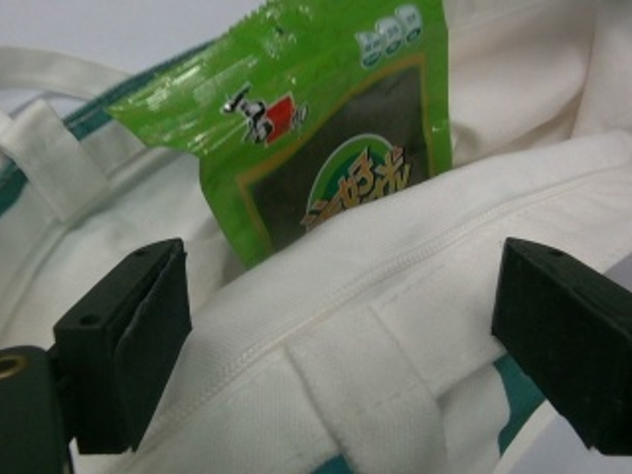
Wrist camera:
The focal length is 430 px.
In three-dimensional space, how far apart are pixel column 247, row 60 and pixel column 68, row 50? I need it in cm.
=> 20.4 centimetres
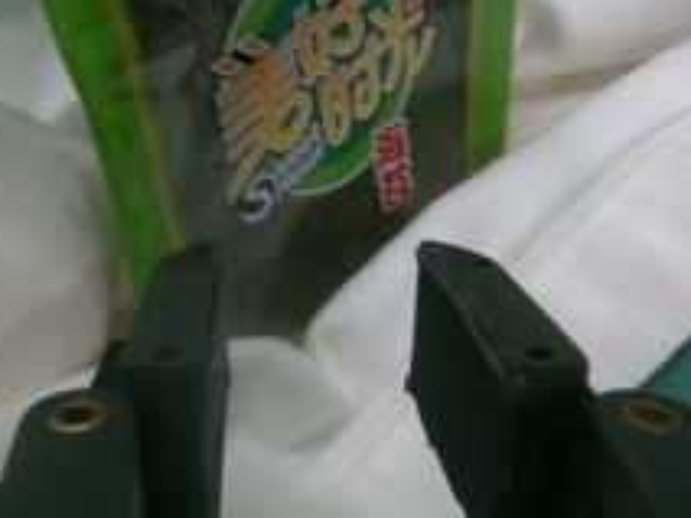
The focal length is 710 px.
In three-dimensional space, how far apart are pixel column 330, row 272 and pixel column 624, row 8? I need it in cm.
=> 12.6 centimetres
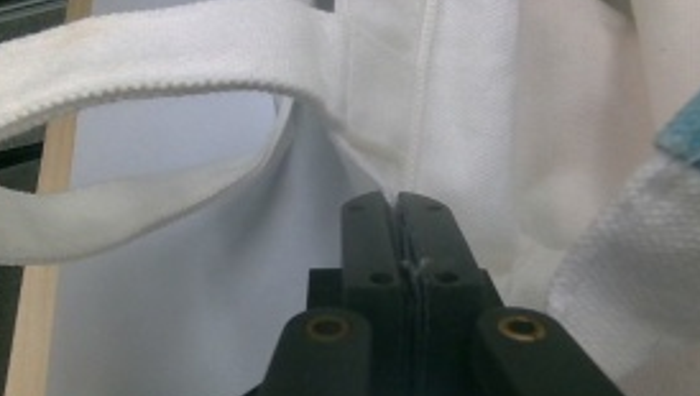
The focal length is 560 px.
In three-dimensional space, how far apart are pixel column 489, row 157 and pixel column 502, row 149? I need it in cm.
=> 0.4 centimetres
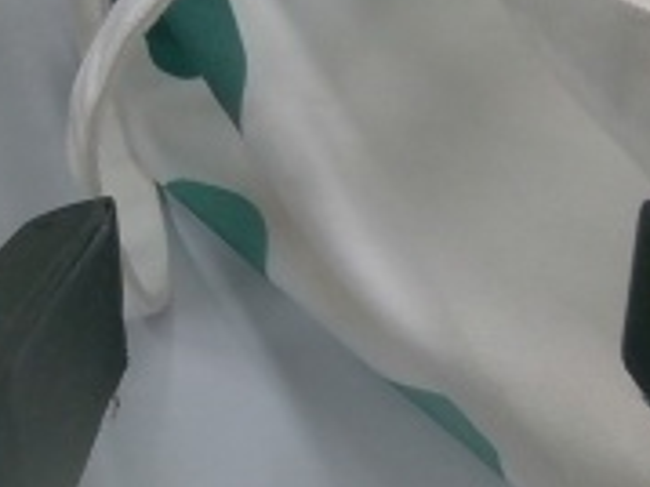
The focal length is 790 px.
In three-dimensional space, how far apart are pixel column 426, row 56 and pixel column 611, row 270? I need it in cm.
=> 7.2 centimetres
